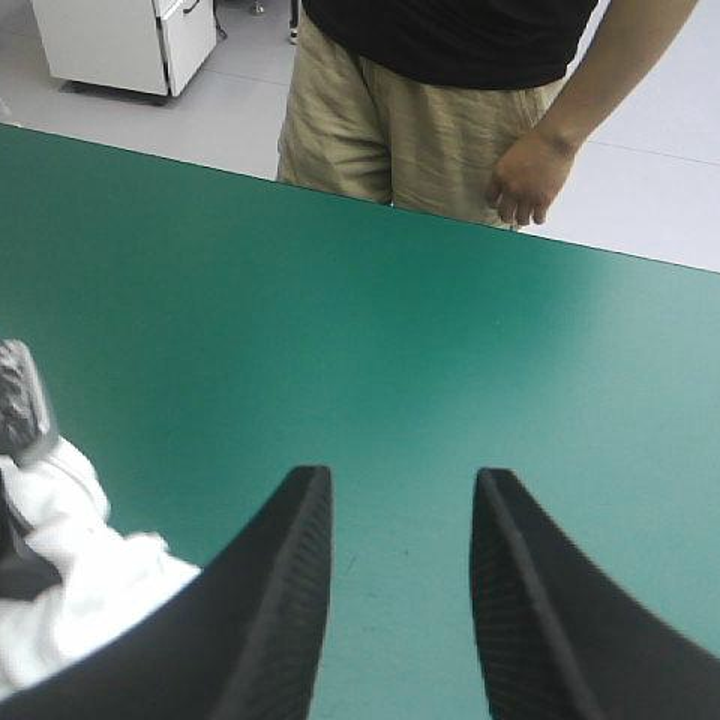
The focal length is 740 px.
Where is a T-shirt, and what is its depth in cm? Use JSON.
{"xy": [458, 44], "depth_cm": 76.2}
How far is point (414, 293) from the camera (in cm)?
70.2
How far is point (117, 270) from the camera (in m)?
0.692
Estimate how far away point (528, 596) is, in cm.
8.2
